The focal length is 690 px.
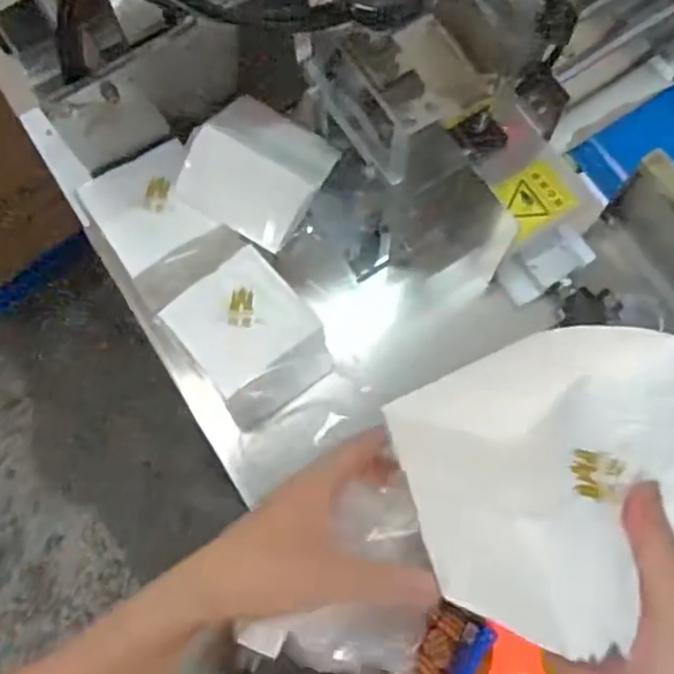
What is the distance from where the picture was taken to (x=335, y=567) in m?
0.398

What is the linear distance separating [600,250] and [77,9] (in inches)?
23.07

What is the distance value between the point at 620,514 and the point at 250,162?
465 mm

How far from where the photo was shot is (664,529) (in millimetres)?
341

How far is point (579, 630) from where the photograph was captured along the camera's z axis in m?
0.316

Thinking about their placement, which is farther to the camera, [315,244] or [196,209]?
[315,244]

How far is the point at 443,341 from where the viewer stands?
80.5 cm

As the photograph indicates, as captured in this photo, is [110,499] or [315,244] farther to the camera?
[110,499]

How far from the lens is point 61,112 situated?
2.002ft

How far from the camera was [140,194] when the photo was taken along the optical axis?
693mm

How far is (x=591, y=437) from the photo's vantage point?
34.0 centimetres

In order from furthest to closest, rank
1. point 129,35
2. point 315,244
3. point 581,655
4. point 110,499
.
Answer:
point 110,499 → point 315,244 → point 129,35 → point 581,655

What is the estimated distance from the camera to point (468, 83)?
60.1cm

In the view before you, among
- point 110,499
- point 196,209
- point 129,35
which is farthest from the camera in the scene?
point 110,499

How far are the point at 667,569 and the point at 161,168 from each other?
0.572 meters

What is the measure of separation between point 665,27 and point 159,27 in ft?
1.933

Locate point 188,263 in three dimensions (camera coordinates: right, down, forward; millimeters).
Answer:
(-149, -73, 687)

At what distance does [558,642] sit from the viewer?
32.1cm

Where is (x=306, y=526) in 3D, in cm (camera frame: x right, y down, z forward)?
(-1.8, 10.9, 39.7)

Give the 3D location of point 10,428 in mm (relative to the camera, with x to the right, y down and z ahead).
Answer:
(-671, 188, 1415)

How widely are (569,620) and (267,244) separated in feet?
1.510

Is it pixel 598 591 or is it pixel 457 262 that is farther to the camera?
pixel 457 262

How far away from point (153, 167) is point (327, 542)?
45.4cm
